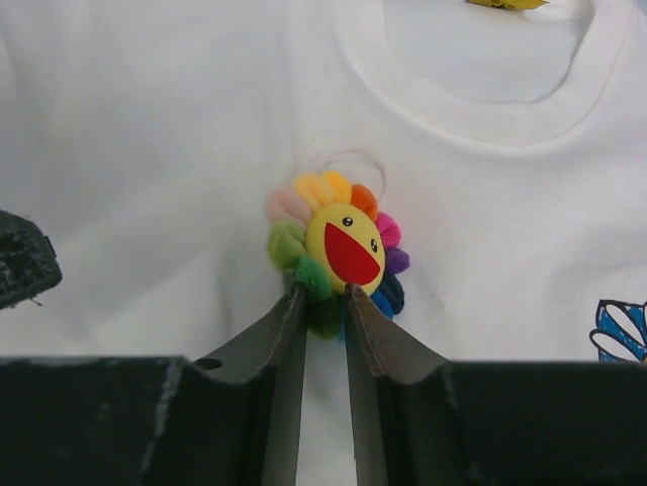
> Once the photo is flipped left to right, which side of the frame holds the T-shirt seen at (492, 124), right or left? Answer in JSON.
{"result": "left"}
> If this photo were cropped to just its left half, would most of the T-shirt seen at (492, 124) survive the crop? Answer in JSON.
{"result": "no"}
